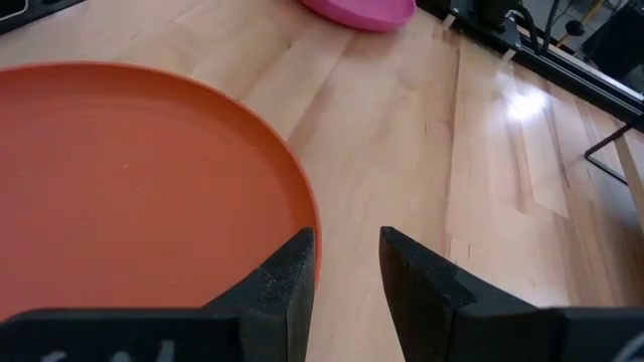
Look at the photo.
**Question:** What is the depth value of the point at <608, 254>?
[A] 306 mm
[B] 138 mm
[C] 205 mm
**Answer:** [A]

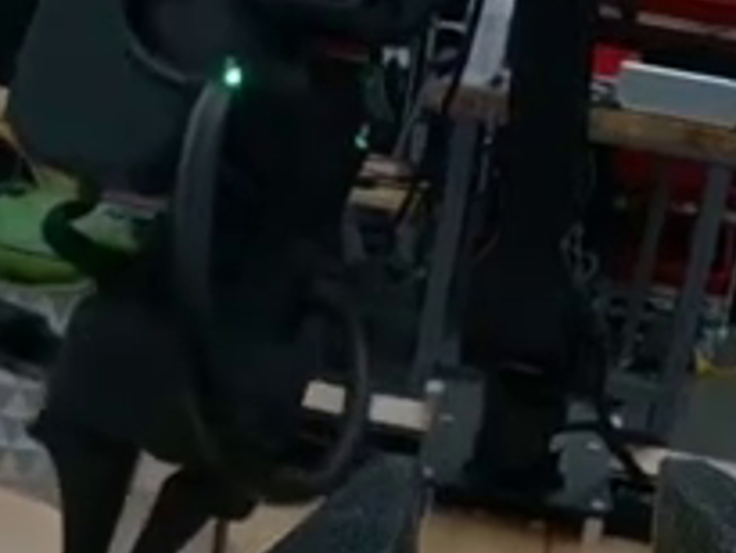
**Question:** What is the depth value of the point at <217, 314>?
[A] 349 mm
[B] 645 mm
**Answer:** [A]

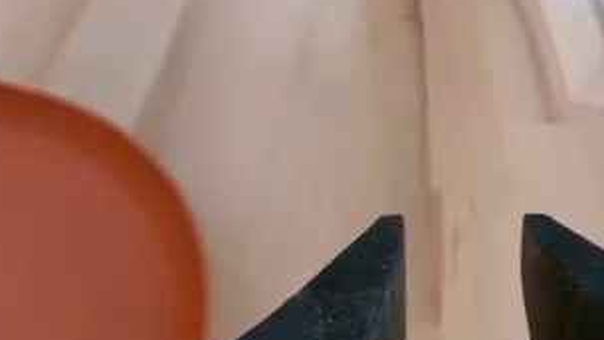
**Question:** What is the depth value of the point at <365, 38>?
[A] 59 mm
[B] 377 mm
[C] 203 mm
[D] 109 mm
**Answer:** [B]

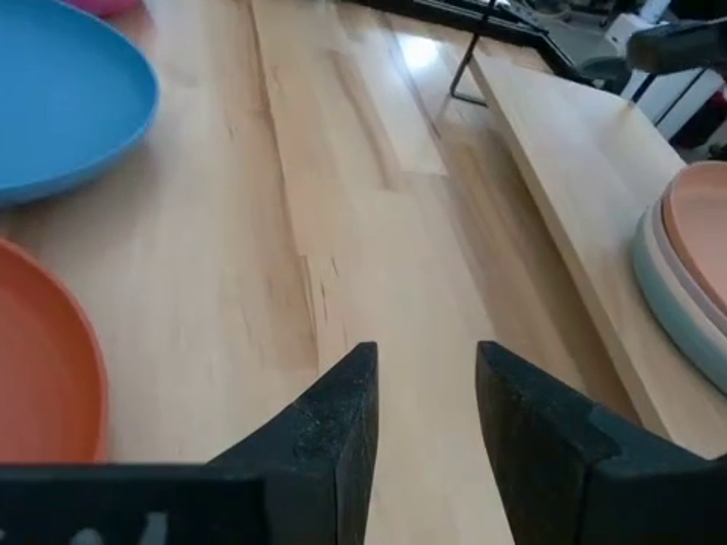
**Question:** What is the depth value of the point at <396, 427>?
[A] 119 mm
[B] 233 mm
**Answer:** [B]

